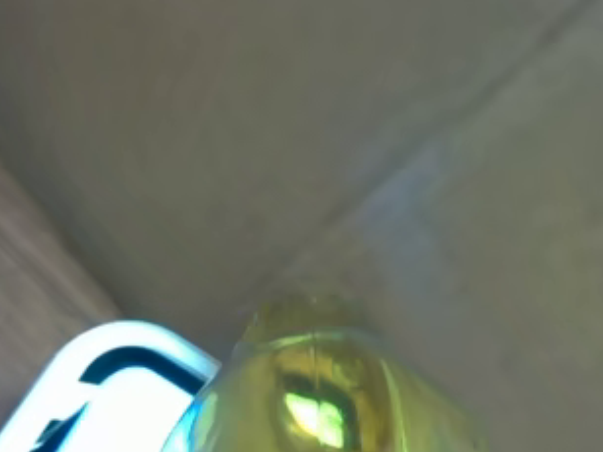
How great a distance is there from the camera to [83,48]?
0.28 meters

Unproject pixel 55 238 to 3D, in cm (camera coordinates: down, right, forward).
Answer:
(0.6, -10.9, 29.6)

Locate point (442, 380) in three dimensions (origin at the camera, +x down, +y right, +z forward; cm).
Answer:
(5.6, 5.2, 22.4)

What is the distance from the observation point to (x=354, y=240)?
0.23 m

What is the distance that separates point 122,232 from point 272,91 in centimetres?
10.2

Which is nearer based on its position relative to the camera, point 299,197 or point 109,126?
point 299,197

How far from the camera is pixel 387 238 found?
0.22 meters

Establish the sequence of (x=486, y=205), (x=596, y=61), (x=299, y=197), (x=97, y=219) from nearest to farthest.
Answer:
(x=596, y=61) < (x=486, y=205) < (x=299, y=197) < (x=97, y=219)

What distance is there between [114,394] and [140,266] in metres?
0.12

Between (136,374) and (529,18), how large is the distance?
152 mm

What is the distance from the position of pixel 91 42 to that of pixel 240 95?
0.08 metres

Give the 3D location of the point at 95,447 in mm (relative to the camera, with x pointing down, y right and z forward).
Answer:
(57, -53, 166)

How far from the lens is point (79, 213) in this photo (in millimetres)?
302

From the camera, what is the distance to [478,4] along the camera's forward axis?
19.2cm

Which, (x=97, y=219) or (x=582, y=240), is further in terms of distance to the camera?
(x=97, y=219)

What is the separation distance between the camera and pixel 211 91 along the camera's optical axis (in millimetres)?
250

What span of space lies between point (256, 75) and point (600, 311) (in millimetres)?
144

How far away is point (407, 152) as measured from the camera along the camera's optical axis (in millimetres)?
213

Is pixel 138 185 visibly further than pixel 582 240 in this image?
Yes

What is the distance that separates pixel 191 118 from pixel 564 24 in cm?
14.2

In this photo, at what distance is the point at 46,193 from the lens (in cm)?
30.6

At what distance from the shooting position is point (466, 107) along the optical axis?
0.656 ft

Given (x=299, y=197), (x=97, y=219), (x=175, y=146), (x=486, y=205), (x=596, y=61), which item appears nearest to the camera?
(x=596, y=61)
